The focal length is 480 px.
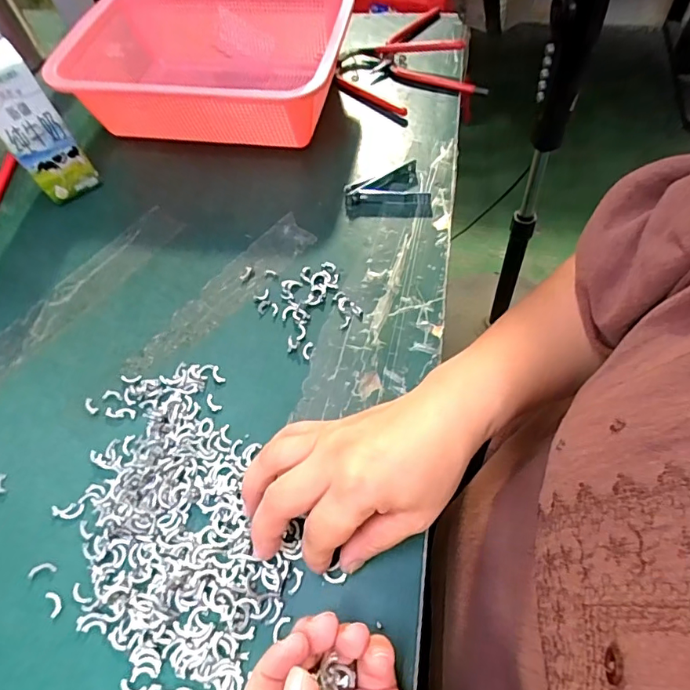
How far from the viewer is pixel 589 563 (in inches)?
7.83

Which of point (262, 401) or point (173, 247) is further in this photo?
point (173, 247)

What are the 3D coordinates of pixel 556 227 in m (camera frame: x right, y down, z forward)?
(0.611, -0.337, 1.377)

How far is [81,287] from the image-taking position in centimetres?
42.3

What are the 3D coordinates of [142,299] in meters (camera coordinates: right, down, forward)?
(-0.165, -0.036, 0.408)

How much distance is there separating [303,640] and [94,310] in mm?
308

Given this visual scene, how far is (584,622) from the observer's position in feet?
0.635

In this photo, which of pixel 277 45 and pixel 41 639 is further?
pixel 277 45

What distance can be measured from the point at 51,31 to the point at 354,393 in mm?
674

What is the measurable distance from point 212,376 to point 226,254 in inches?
4.76

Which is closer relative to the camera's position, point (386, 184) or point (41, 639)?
point (41, 639)

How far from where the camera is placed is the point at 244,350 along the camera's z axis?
373 mm

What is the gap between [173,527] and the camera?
303 millimetres

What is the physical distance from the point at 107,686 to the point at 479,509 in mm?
252

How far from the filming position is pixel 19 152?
427 millimetres

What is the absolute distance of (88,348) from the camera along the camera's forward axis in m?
0.386

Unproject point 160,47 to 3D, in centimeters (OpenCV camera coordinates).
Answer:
(-20.1, -32.5, 55.5)

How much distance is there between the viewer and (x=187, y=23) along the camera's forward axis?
542 millimetres

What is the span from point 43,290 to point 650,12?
242.7 centimetres

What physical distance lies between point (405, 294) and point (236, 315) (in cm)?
13.5

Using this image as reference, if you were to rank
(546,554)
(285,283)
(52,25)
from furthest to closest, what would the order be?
(52,25), (285,283), (546,554)

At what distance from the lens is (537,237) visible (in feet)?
4.438

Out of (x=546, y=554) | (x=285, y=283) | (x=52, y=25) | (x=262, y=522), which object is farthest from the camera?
(x=52, y=25)
